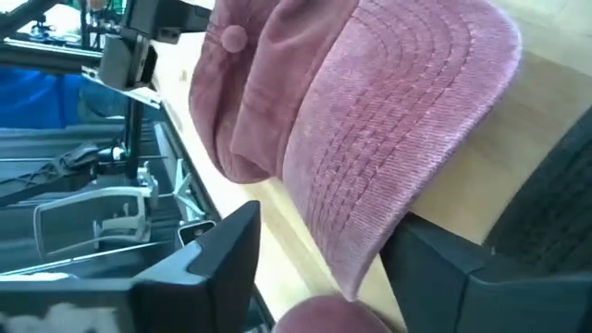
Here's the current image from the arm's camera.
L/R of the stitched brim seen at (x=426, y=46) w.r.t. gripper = Right.
